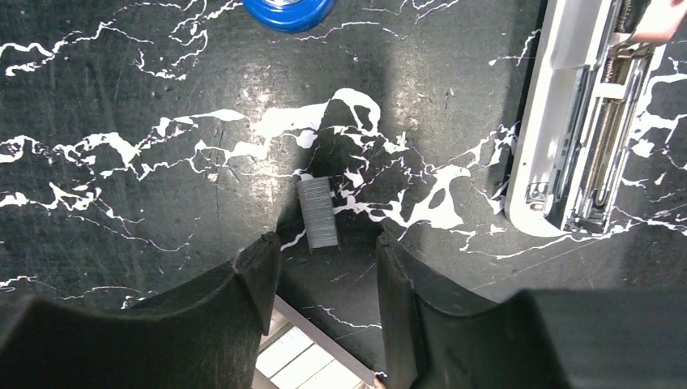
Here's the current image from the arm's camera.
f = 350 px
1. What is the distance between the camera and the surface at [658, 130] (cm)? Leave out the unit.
13.5
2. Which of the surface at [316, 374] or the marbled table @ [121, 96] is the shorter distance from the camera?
marbled table @ [121, 96]
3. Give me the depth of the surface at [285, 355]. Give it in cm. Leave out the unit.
16.4
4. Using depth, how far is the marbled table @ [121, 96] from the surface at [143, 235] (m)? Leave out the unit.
0.060
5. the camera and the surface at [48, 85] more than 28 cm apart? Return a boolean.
false
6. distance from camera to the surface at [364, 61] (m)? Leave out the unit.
0.133
